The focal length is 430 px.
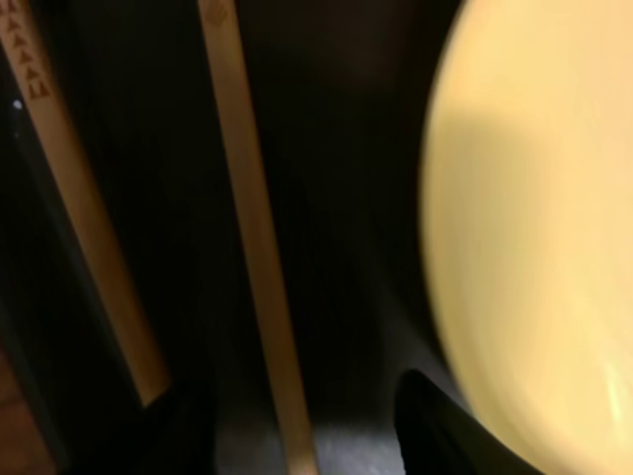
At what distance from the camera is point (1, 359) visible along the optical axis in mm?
107

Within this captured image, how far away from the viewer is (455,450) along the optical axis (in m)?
0.061

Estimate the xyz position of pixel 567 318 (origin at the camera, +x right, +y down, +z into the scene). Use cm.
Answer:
(6.0, 1.9, 10.3)

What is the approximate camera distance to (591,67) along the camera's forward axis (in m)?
0.100

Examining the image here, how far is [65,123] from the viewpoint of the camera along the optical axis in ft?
0.312

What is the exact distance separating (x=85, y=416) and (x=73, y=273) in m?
0.036

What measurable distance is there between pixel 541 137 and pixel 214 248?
0.268 ft

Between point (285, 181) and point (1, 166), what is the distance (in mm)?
69

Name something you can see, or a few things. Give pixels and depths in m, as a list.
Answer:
- brown serving tray (358, 145): 0.104 m

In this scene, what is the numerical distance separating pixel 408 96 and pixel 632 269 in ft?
0.221

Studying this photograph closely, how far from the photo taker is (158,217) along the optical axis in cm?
10.3

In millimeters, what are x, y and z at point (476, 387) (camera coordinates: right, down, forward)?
(38, 36, 102)

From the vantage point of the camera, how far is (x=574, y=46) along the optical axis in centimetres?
9.9

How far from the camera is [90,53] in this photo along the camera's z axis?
100mm

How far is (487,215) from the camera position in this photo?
10.0 centimetres
